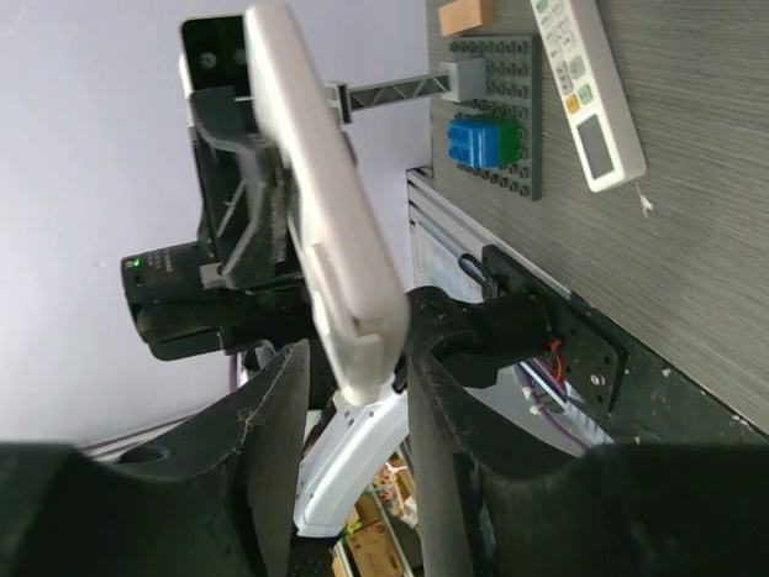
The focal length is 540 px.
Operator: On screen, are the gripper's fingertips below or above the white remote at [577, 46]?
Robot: below
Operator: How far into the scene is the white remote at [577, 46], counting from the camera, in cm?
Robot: 33.1
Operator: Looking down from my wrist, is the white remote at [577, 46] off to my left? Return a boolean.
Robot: false
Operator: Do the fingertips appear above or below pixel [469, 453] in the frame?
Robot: above
